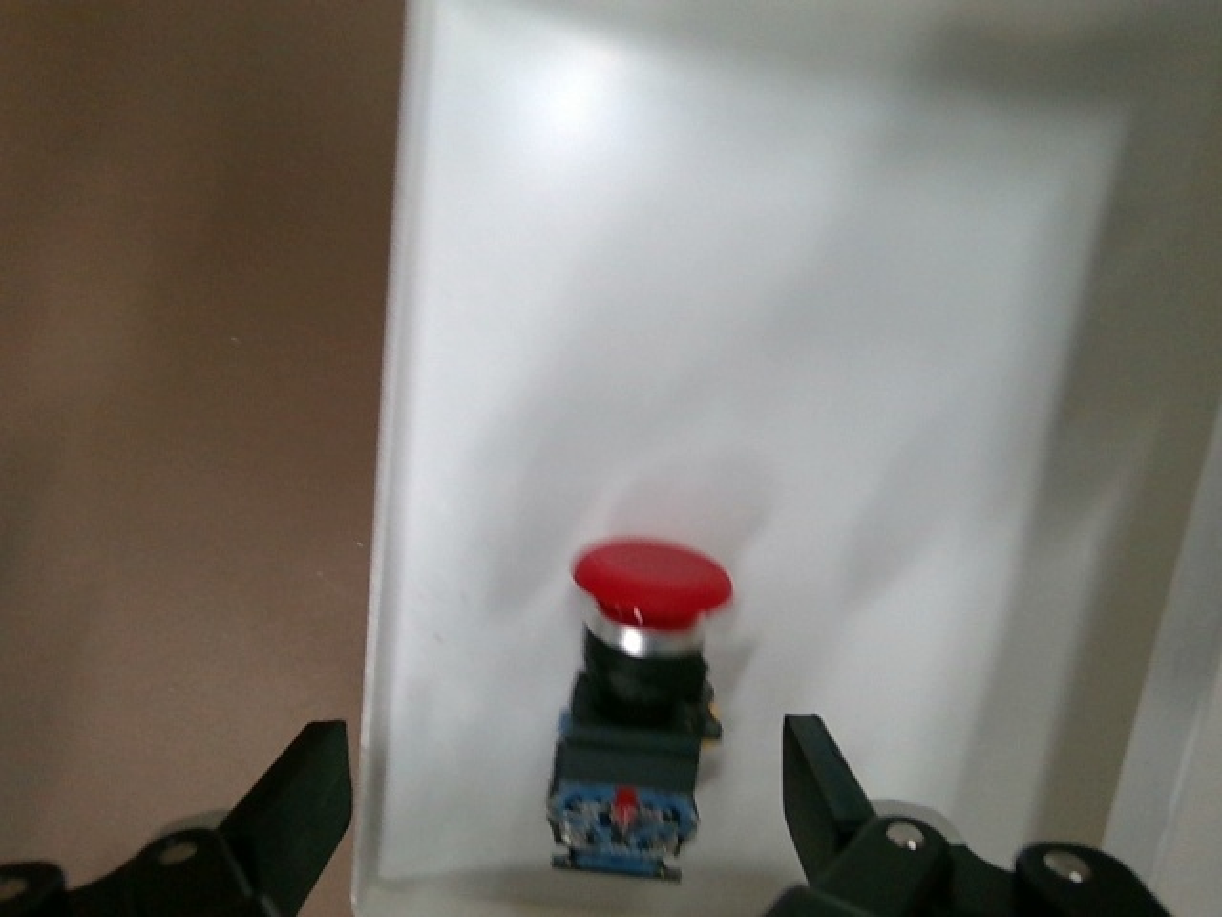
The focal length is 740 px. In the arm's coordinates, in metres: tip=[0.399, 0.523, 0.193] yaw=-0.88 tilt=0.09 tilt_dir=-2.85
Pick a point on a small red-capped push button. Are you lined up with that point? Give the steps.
Small red-capped push button: at (646, 583)
Where the gripper would land: (593, 561)
Offset right in the picture ≈ 0.020 m
Offset up in the picture ≈ -0.006 m
Picture right, in the arm's axes = (cos(yaw), sin(yaw)) = (cos(-0.88), sin(-0.88)) = (0.637, -0.771)
Picture up, in the arm's axes = (-sin(yaw), cos(yaw)) = (0.771, 0.637)
Move = offset right * picture right + offset up * picture up = 0.020 * (0.637, -0.771) + (-0.006) * (0.771, 0.637) = (0.008, -0.019) m
Target = tip + move = (0.399, 0.523) + (0.008, -0.019) = (0.407, 0.504) m
Length of the move = sqrt(0.008^2 + (-0.019)^2) = 0.021 m
Lined up (within 0.02 m)? 0.021 >= 0.02, so no
